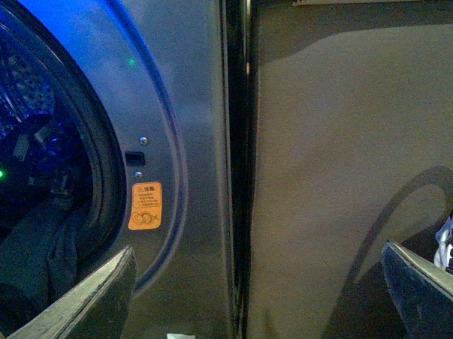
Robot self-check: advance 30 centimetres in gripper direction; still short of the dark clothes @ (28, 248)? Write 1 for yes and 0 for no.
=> 0
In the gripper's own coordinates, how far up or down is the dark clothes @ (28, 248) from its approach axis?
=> 17.7 centimetres down
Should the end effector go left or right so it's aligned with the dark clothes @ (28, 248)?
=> left
